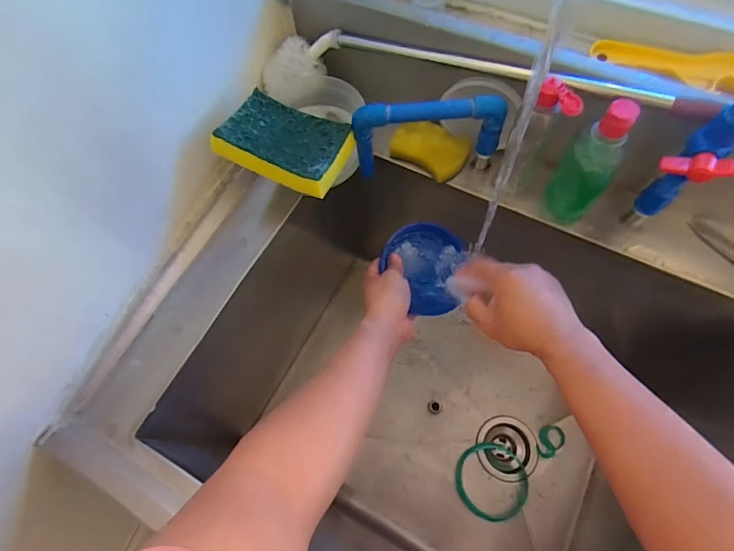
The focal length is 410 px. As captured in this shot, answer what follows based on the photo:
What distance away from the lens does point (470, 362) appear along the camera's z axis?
855 mm

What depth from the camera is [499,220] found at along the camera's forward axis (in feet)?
2.911

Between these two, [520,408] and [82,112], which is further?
[520,408]

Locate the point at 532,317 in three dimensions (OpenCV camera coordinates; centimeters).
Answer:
(15.6, 4.0, 38.5)

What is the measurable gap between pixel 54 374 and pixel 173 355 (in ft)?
0.372

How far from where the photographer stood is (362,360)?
391mm

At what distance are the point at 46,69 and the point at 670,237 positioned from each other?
2.235 feet

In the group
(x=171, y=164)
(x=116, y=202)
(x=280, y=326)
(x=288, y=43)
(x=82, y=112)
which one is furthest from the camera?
(x=280, y=326)

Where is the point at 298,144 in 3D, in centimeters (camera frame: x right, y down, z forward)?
(-8.0, -15.3, 47.6)

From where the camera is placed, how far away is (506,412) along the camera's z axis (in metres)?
0.800

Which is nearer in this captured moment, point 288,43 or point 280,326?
point 288,43

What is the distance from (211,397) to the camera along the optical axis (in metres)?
0.613

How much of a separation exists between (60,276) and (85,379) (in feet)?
0.464

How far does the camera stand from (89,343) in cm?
45.8

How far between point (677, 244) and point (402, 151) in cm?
37.5

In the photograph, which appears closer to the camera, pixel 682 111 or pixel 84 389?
pixel 682 111

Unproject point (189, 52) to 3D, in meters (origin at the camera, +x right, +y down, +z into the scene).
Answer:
(-0.197, -0.247, 0.451)

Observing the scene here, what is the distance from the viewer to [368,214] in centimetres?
77.2

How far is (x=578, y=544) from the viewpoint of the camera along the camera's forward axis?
69.9 cm

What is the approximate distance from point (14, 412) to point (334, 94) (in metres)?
0.518

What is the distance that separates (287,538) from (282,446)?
5.8 centimetres

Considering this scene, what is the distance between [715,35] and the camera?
0.426 meters

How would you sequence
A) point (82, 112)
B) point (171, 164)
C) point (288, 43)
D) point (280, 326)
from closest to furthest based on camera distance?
point (82, 112), point (171, 164), point (288, 43), point (280, 326)
